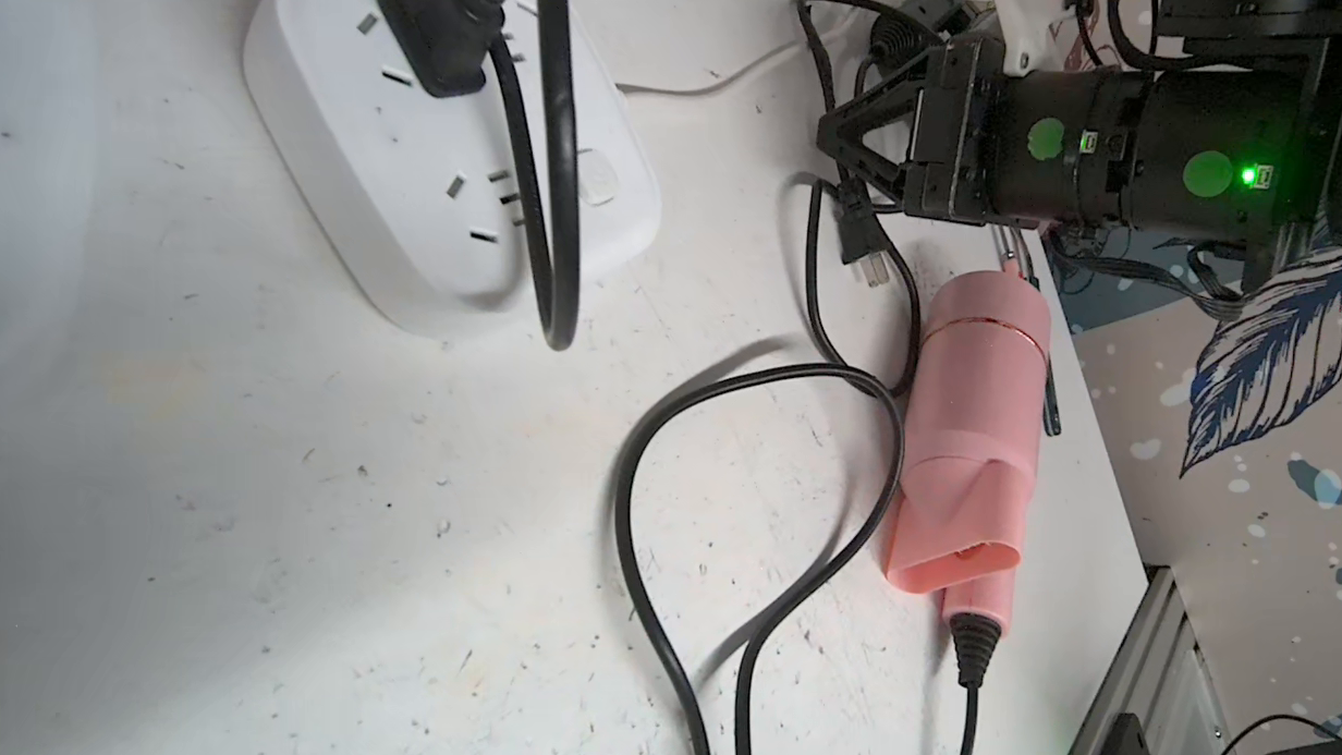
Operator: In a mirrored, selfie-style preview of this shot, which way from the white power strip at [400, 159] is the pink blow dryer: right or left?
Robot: left
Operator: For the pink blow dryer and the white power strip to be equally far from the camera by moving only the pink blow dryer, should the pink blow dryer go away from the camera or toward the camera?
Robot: toward the camera
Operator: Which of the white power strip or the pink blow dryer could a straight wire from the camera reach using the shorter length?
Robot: the white power strip
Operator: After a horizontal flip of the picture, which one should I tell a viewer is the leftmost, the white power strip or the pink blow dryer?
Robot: the pink blow dryer
